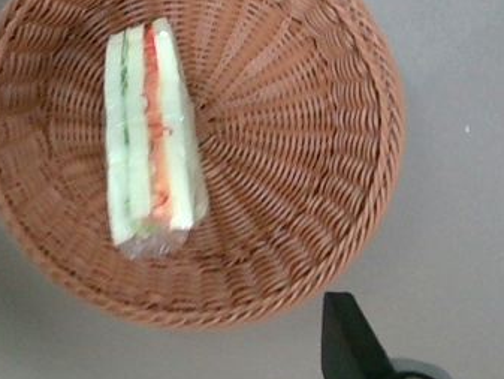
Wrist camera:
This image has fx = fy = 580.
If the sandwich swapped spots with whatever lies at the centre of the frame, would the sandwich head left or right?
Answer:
right
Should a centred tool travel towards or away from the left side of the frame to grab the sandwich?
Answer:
towards
